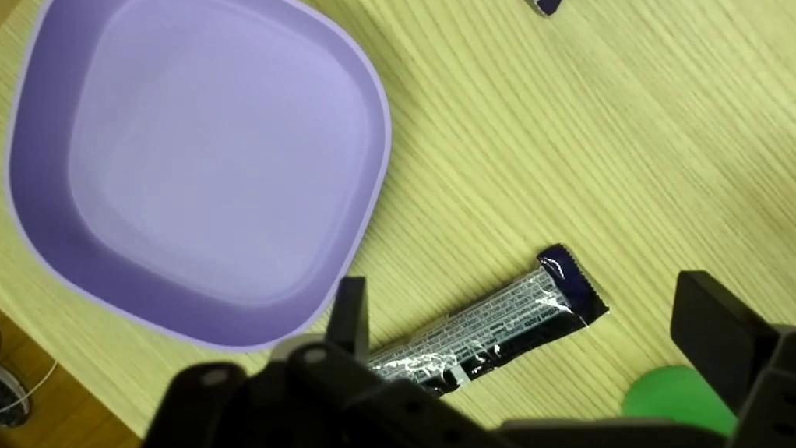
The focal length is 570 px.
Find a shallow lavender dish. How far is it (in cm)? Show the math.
Position in the image: (221, 146)
Opposite edges: (17, 82), (370, 215)
Size in the image = sqrt((370 - 17)^2 + (215 - 82)^2) = 377 px
Real size ≈ 18.4 cm
Distance from the camera = focal length * real size / size in the image = 570 * 18.4 / 377 = 27.8 cm
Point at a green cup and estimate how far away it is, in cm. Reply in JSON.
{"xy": [678, 398], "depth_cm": 27.7}
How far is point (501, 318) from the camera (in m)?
0.296
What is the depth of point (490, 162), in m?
0.298
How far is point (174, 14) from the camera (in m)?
0.291
